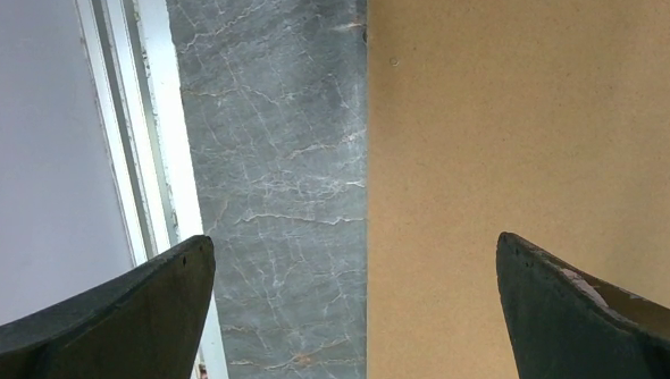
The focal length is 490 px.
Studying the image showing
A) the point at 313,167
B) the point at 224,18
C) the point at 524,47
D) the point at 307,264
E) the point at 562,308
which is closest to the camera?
the point at 562,308

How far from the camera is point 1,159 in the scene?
258 mm

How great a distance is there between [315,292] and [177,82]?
141mm

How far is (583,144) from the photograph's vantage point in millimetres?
227

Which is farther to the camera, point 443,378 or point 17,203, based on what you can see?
point 443,378

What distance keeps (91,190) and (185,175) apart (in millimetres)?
84

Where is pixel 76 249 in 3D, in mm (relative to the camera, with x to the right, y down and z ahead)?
(-162, 37, 315)

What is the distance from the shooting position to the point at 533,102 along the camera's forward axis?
0.22 meters

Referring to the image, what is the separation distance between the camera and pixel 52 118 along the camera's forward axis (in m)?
0.29

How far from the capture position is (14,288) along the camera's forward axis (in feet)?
0.88

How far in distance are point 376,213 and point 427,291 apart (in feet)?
0.18

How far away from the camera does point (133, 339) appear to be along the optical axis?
97mm

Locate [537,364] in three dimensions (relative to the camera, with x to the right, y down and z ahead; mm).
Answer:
(47, 41, 111)

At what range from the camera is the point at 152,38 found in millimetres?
268

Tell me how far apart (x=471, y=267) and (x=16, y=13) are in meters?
0.28

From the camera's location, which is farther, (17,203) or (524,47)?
(17,203)

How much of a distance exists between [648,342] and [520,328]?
56 millimetres

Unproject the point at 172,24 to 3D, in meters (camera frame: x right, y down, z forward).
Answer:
(-0.081, -0.082, 0.246)

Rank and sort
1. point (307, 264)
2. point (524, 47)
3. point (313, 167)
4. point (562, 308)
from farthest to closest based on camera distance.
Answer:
1. point (307, 264)
2. point (313, 167)
3. point (524, 47)
4. point (562, 308)

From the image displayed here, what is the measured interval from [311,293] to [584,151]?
16.7 cm

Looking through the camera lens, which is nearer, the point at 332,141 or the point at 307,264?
the point at 332,141

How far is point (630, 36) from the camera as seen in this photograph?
206mm

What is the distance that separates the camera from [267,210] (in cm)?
27.6
